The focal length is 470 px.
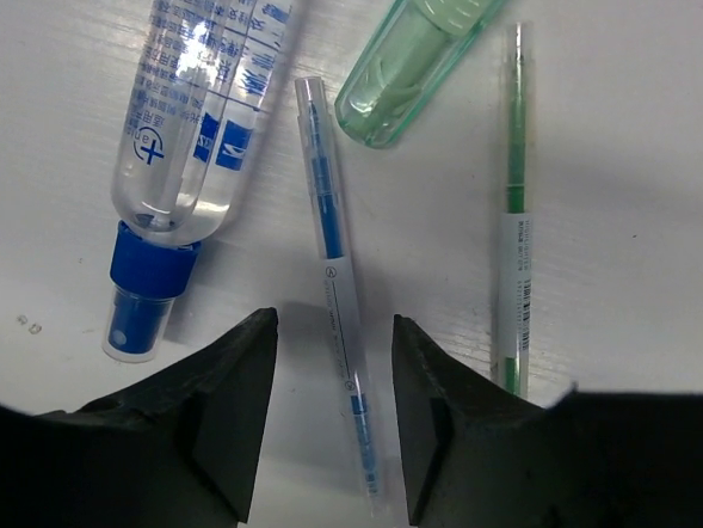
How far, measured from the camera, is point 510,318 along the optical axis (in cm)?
15.8

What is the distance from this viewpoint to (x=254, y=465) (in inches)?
4.62

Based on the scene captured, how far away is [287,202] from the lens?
0.487 ft

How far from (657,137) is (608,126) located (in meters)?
0.02

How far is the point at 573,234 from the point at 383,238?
0.06m

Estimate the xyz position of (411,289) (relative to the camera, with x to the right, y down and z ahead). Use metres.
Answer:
(0.020, 0.009, 0.156)

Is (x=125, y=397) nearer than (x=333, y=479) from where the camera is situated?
Yes

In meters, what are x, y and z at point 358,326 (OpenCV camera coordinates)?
(0.002, 0.021, 0.158)

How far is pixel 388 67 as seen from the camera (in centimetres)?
13.8

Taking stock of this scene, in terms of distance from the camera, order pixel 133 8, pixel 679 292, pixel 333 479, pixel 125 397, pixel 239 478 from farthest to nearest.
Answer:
pixel 333 479, pixel 679 292, pixel 133 8, pixel 239 478, pixel 125 397

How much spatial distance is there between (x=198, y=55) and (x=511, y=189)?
0.10 metres

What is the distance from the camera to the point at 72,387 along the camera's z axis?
16.6cm

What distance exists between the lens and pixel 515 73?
0.14m

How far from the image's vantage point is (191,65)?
11.5 cm

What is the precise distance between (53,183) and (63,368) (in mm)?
65

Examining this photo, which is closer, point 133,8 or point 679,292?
point 133,8

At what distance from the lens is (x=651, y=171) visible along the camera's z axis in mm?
145

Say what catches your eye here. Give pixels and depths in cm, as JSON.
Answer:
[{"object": "thin blue pen", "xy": [338, 280], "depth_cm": 15.4}, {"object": "blue cap", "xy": [154, 263], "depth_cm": 13.0}, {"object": "green highlighter", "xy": [415, 59], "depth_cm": 13.7}, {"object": "thin green pen", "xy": [513, 208], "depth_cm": 14.8}]
